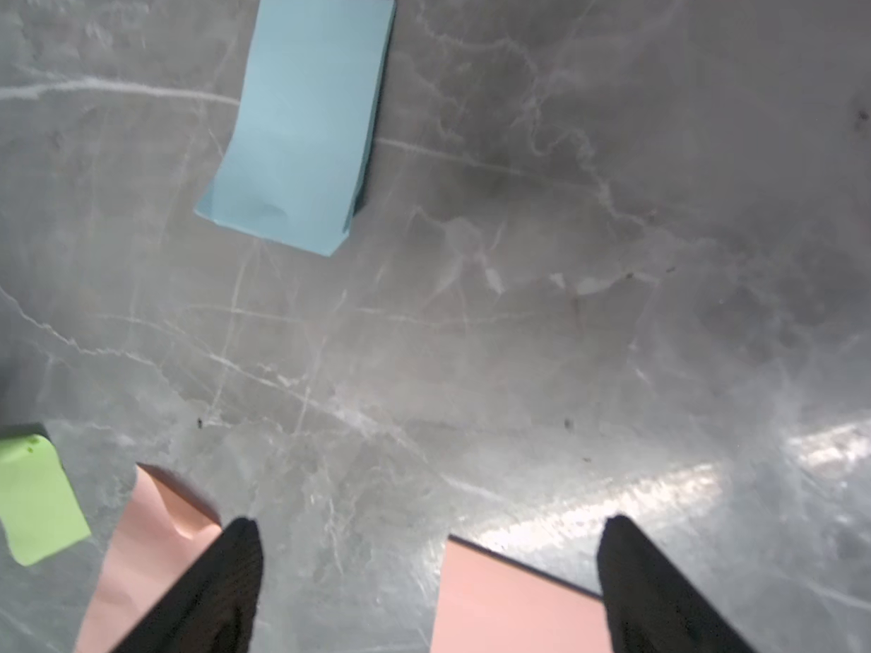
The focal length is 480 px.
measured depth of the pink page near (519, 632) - 6.2 inches
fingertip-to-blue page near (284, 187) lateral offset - left: 1.8 inches
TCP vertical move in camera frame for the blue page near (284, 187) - up
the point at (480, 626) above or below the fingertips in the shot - below
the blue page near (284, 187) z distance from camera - 6.2 inches
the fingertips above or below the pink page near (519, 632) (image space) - above
